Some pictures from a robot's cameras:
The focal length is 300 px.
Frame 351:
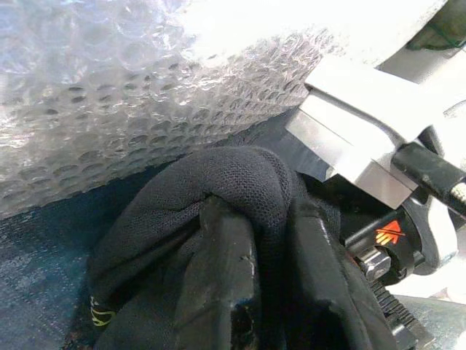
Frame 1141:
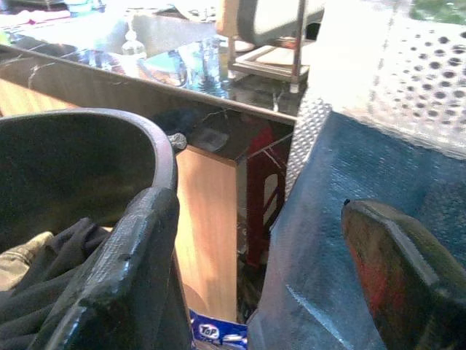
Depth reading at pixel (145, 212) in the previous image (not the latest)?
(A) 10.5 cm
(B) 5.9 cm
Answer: (A)
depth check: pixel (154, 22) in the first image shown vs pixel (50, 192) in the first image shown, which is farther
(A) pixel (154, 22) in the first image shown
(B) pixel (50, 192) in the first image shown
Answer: (B)
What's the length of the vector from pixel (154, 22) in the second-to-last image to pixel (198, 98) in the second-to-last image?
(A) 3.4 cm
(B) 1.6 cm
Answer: (A)
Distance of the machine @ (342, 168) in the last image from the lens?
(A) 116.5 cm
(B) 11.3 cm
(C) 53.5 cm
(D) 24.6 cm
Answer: (D)
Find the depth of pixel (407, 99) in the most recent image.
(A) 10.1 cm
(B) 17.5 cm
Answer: (B)
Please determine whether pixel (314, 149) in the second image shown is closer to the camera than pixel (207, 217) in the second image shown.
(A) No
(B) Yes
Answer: (B)
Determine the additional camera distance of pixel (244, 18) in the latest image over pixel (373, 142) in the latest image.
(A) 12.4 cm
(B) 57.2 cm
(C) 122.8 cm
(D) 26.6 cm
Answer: (A)
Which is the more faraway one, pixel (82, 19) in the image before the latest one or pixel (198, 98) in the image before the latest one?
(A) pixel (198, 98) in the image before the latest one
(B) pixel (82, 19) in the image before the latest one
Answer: (A)
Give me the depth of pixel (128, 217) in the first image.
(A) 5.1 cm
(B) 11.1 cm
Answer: (B)
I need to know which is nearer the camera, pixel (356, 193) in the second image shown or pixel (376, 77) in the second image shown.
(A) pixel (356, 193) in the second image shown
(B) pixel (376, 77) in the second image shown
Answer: (B)
